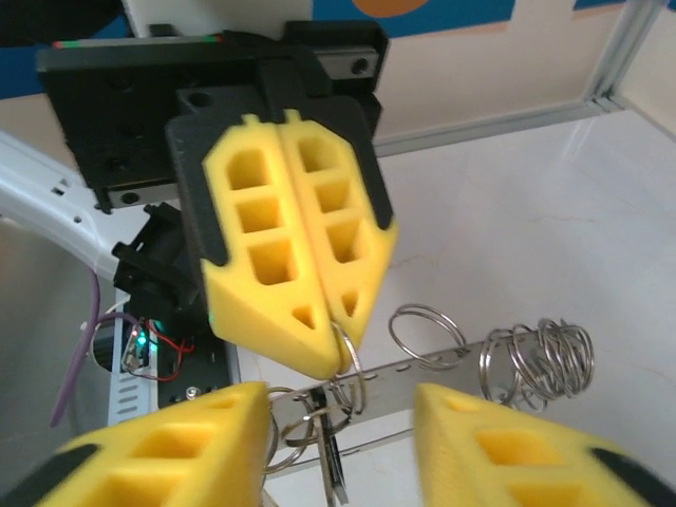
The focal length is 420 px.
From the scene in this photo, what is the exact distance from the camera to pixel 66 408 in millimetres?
403

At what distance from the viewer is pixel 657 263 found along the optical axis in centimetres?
49.6

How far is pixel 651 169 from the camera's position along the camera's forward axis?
60.3 cm

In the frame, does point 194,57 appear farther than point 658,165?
No

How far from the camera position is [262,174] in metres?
0.103

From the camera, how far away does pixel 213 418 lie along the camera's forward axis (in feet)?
0.239

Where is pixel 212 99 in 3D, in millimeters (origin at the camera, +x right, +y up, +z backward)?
(-32, 39, -106)

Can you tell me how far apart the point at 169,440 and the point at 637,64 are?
922 millimetres

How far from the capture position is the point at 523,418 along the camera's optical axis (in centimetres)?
7.4

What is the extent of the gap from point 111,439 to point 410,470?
0.352m

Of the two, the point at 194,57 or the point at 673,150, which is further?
the point at 673,150

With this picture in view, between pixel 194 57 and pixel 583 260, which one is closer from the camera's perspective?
pixel 194 57

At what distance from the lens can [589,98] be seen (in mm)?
774

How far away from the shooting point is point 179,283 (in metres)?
0.344

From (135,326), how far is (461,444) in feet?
1.441

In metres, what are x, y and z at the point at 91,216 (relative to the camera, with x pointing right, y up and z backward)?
(-0.194, 0.030, -0.328)

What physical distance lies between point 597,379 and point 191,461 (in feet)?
1.500
